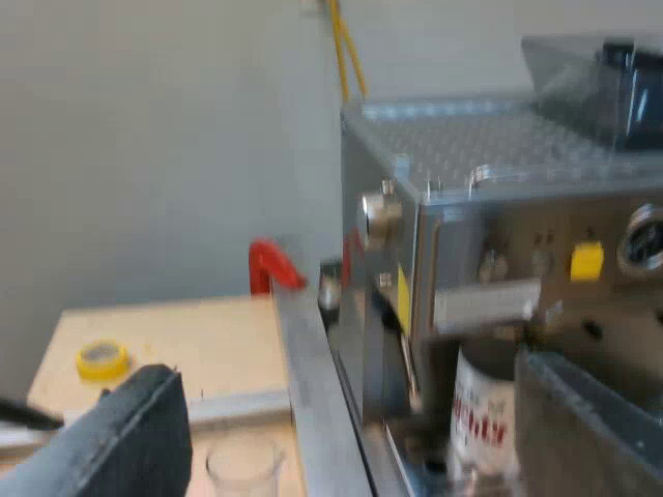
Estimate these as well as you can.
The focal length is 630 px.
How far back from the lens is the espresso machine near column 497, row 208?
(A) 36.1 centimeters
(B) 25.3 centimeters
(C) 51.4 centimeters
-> A
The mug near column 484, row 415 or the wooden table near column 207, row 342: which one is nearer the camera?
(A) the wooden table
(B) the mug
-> B
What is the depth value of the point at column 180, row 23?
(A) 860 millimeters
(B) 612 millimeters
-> A
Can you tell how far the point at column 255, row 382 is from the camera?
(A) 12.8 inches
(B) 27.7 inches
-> B
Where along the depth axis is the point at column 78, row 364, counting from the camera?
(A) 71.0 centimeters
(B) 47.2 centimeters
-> A
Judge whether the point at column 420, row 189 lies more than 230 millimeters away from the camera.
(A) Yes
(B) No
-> A
